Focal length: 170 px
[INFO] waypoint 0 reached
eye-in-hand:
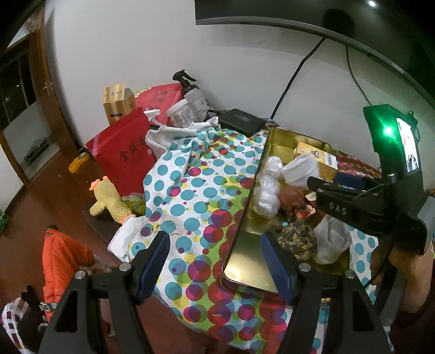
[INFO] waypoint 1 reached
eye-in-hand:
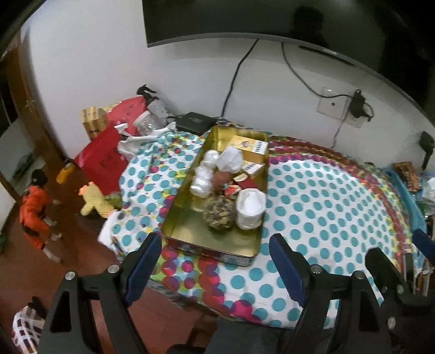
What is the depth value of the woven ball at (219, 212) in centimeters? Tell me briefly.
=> 27 cm from the camera.
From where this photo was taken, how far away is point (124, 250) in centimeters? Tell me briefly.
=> Its depth is about 28 cm.
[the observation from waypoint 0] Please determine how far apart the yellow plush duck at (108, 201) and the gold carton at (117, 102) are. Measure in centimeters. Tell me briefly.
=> I'd say 27 cm.
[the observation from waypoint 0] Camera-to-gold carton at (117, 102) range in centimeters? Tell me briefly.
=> 34 cm, roughly.
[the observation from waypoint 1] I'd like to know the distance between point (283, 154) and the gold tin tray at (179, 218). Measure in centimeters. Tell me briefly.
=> It comes to 33 cm.
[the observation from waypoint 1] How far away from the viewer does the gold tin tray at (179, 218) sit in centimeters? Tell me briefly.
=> Depth: 31 cm.
